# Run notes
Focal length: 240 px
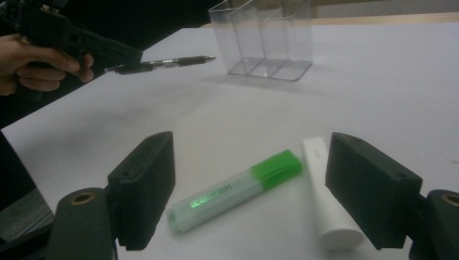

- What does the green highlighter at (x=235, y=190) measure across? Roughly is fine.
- about 2 cm
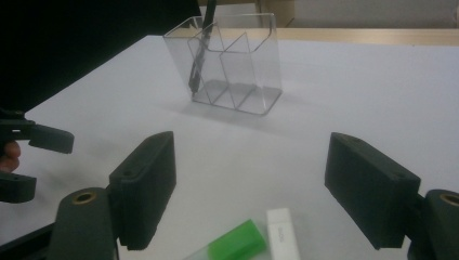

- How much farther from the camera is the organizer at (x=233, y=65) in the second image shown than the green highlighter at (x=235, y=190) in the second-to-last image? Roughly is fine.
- 6 cm
